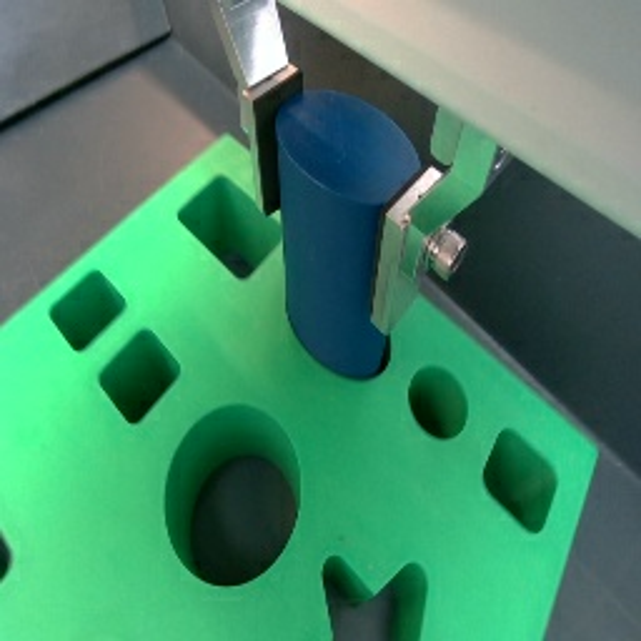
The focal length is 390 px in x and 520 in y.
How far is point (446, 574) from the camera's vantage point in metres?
0.14

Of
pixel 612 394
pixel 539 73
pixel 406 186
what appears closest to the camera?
pixel 539 73

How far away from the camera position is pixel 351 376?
179mm

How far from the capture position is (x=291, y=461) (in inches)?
6.78

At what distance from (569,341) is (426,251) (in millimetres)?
148

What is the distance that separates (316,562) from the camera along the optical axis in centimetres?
14.1

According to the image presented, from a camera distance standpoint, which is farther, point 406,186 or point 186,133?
point 186,133

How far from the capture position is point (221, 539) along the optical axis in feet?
0.62

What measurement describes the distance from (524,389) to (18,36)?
0.40 meters

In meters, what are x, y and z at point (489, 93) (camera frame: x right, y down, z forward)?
(0.031, -0.030, 0.069)

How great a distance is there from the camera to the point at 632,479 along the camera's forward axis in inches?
8.42

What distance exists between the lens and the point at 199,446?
171 mm

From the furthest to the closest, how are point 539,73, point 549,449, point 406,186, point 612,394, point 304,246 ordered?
point 612,394 > point 549,449 > point 304,246 > point 406,186 > point 539,73

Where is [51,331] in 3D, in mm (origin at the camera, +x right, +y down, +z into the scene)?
(-119, 4, 175)

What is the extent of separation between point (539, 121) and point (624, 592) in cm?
21.2

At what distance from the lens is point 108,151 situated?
0.977 feet

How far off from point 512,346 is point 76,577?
23.6 centimetres

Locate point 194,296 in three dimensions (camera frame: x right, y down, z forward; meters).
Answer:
(-0.057, -0.008, 0.187)

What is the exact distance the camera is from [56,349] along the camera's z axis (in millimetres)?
172

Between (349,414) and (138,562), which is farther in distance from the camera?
(349,414)

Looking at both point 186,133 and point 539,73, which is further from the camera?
point 186,133

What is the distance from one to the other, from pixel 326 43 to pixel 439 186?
0.17 m
